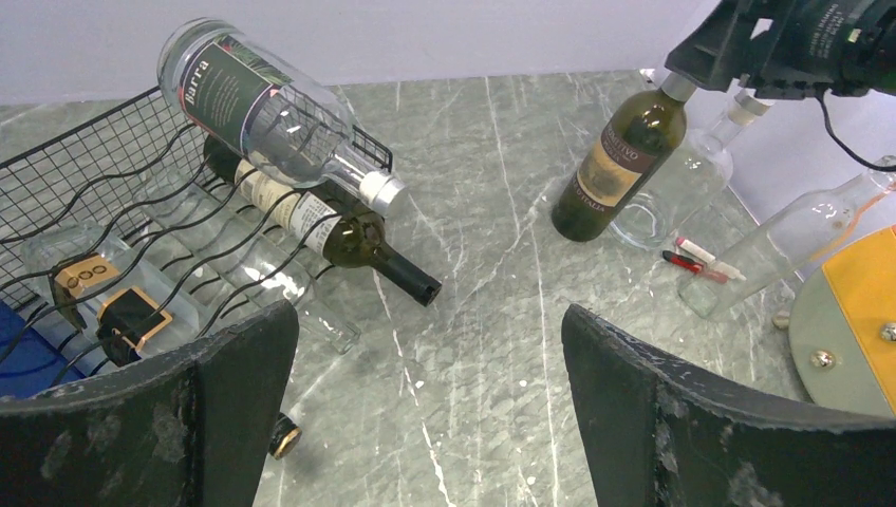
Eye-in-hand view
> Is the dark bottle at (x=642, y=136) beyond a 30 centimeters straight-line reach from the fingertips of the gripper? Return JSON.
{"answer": true}
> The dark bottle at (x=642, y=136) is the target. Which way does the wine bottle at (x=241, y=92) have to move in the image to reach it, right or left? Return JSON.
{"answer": "right"}
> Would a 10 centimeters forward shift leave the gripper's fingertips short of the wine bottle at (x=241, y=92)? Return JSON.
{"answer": true}
